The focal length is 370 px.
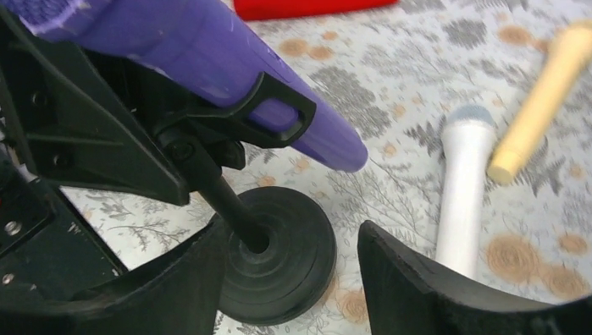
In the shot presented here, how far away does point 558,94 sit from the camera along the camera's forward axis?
374 mm

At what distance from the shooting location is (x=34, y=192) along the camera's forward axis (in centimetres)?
39.6

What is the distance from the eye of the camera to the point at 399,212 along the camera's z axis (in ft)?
1.145

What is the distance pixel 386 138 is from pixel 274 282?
0.688 feet

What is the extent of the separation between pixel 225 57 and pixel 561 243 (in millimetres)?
334

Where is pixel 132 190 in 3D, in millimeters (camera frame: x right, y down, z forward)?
(-74, 11, 165)

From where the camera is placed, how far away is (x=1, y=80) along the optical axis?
0.154 m

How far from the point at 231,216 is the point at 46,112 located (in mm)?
107

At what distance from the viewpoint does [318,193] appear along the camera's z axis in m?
0.370

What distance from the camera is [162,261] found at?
0.324ft

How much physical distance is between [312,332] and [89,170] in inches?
8.33

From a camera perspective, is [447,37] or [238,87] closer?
[238,87]

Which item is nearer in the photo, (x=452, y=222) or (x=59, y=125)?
(x=59, y=125)

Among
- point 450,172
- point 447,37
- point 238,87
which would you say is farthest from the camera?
point 447,37

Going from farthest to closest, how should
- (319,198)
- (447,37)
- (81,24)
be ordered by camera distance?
(447,37), (319,198), (81,24)

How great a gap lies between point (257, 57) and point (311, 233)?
0.177m

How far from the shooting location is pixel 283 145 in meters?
0.176

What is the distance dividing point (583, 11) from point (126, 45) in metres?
0.604

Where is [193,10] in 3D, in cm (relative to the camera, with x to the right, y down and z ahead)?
(-3.2, -4.8, 11.4)

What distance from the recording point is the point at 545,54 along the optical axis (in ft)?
1.490

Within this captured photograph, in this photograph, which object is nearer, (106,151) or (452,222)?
(106,151)

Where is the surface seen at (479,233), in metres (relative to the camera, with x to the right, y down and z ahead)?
(0.155, 0.056, 0.306)

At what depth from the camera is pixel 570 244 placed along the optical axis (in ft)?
1.036
